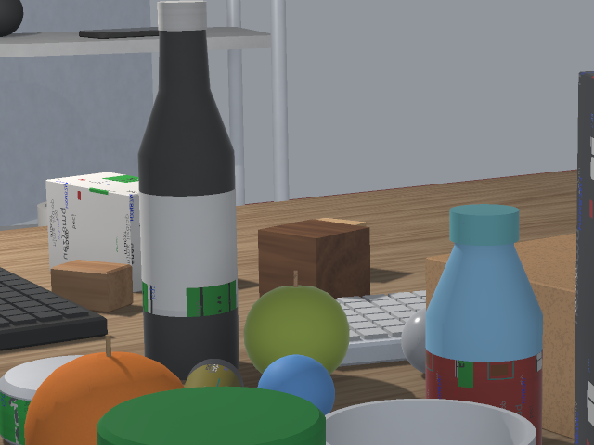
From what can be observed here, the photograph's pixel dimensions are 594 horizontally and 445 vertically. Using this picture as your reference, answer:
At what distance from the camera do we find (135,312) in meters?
1.200

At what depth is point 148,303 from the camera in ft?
3.344

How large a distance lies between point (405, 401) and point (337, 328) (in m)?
0.302

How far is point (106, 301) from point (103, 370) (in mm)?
443

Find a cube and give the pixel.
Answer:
[316, 257]

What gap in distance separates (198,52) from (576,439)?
0.361 m

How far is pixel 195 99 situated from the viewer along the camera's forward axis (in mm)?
999

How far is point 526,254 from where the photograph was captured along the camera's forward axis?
970mm

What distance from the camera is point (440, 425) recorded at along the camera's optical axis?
680 mm

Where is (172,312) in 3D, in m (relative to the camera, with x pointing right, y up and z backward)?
(-0.077, -0.056, -1.009)

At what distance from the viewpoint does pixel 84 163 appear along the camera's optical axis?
19.729 feet

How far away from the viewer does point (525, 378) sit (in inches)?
27.61

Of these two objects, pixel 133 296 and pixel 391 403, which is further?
pixel 133 296

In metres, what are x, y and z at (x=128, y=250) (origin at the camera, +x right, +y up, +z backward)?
(-0.130, -0.022, -1.263)

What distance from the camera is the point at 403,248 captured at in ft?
4.683

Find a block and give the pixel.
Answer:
(94, 284)

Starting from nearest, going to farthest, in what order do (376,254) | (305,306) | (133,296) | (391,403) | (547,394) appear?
(391,403), (547,394), (305,306), (133,296), (376,254)

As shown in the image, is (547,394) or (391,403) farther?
(547,394)

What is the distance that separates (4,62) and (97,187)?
4390 millimetres
